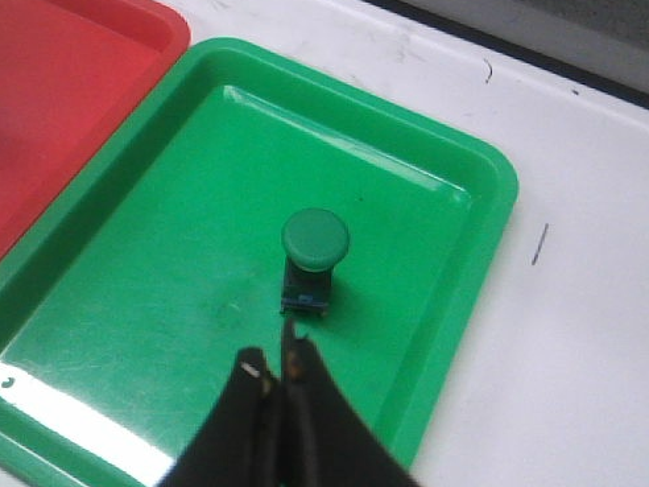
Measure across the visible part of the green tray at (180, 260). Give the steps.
Physical size: about 25.9 cm
Opposite edges: (33, 227), (438, 396)
Size in the image = sqrt((438 - 33)^2 + (396 - 227)^2) = 439 px
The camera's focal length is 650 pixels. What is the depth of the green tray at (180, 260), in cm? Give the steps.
Depth = focal length * physical size / size in the image = 650 * 25.9 / 439 = 38.3 cm
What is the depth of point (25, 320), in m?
0.40
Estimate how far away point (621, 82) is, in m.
0.53
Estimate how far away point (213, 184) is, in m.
0.46
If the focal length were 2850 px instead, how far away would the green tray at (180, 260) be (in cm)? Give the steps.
Depth = focal length * physical size / size in the image = 2850 * 25.9 / 439 = 168.1 cm
